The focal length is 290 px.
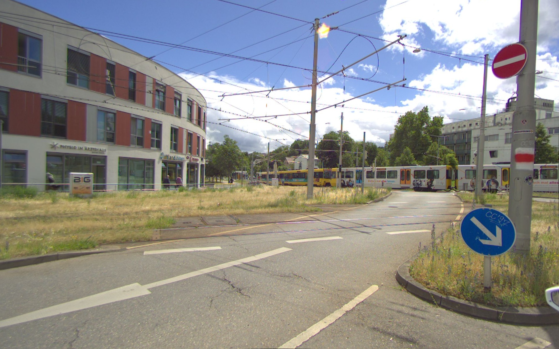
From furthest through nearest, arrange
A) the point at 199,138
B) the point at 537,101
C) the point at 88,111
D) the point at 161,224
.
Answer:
the point at 537,101, the point at 199,138, the point at 88,111, the point at 161,224

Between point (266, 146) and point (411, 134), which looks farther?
point (411, 134)

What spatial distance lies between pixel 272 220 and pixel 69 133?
20737 mm

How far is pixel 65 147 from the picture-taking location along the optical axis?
71.5 feet

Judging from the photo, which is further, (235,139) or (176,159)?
(235,139)

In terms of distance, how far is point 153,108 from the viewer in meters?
29.3

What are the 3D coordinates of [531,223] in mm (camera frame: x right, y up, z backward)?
(7656, -1376, -8770)

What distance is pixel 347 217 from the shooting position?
1006 centimetres

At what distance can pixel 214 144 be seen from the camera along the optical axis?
62372 millimetres

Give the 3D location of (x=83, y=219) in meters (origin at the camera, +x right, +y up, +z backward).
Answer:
(-5.77, -1.19, -8.33)

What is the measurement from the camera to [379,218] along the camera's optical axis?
10.1m

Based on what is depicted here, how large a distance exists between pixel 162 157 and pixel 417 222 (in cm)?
2773

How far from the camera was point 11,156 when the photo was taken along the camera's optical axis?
63.4ft

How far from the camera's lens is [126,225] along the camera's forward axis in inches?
318

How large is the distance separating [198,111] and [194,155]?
6.52 metres

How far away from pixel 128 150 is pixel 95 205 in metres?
16.2

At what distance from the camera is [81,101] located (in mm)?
22595

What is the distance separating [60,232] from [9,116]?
59.0 ft

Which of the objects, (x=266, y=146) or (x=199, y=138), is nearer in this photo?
(x=199, y=138)

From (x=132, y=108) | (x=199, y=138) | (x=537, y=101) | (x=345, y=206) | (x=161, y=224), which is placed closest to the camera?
(x=161, y=224)

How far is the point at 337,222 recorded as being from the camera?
9182mm

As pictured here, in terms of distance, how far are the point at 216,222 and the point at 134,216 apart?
3.08 m

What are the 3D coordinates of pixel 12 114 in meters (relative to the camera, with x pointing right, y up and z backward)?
(-17.97, 3.99, -19.12)
